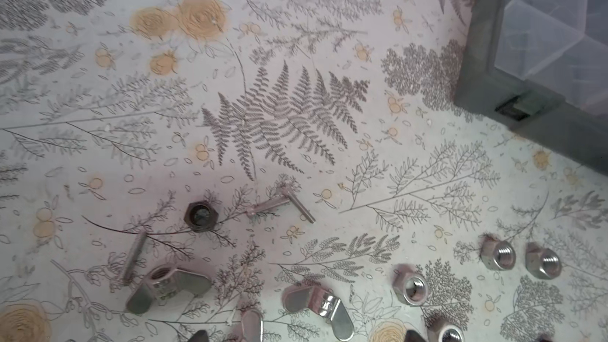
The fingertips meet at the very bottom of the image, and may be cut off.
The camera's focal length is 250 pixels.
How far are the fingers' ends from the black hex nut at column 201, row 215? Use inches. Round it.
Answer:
5 in
